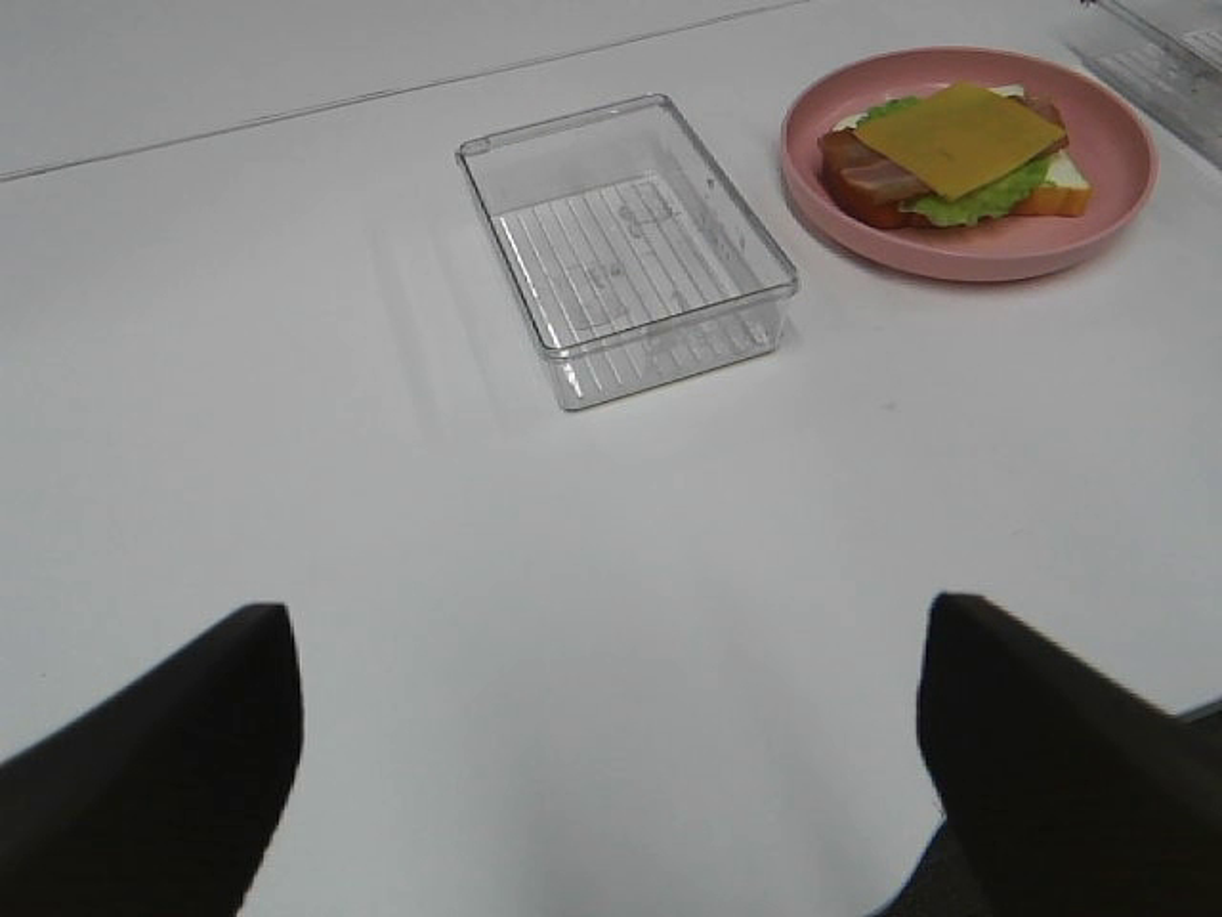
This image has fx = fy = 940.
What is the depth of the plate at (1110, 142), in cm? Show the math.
True size: about 20.6 cm
Edge pixels: (781, 164), (1156, 164)
Apparent size = 1156 - 781 = 375 px
Distance from the camera = focal length * true size / apparent size = 940 * 20.6 / 375 = 51.6 cm
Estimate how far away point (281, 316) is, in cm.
53.6
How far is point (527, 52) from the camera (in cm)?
71.1
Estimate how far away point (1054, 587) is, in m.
0.40
